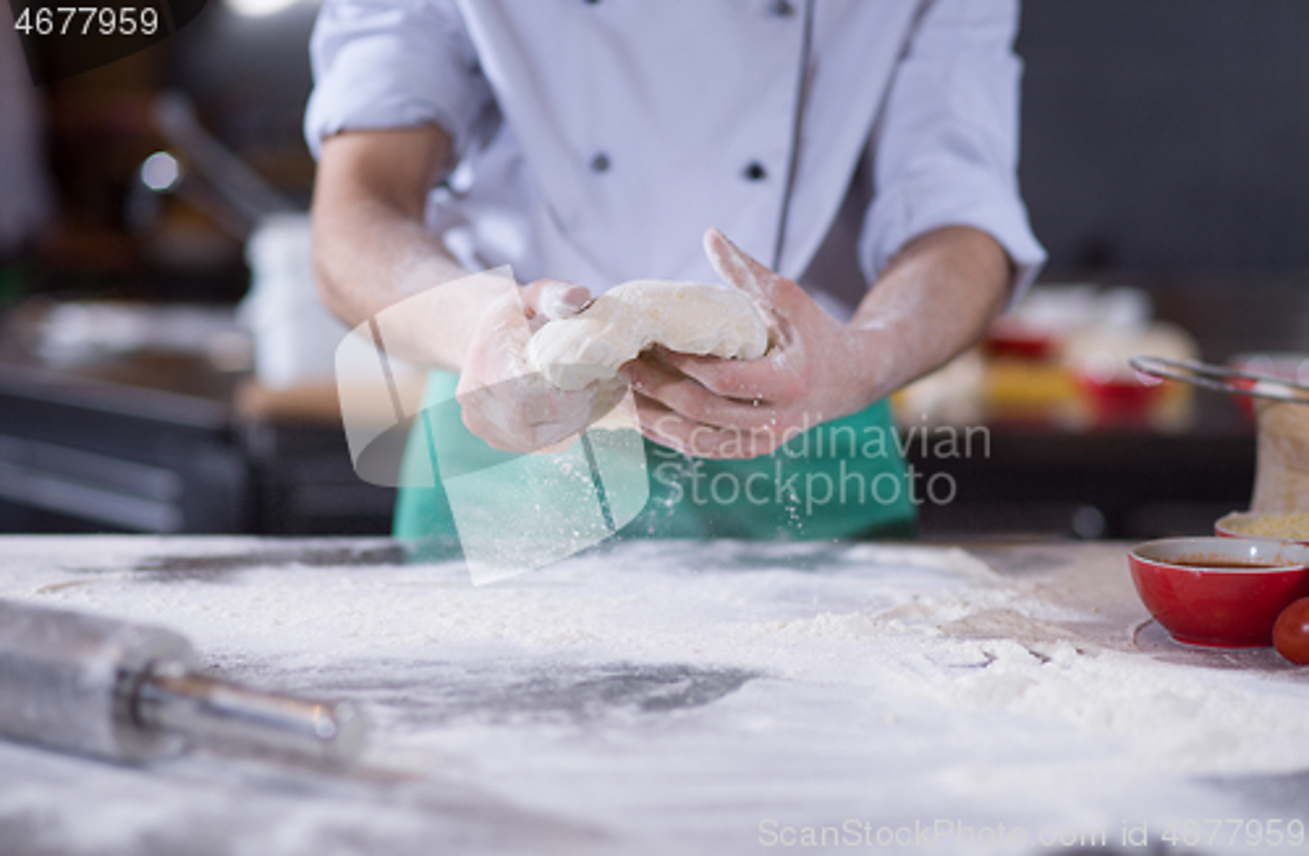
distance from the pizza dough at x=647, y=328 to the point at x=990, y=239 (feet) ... 1.5
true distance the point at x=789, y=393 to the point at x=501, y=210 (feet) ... 1.4
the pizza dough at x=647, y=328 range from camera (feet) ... 4.0
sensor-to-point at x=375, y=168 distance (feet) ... 5.0
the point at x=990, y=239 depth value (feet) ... 5.1
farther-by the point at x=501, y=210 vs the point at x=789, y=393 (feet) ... 1.0
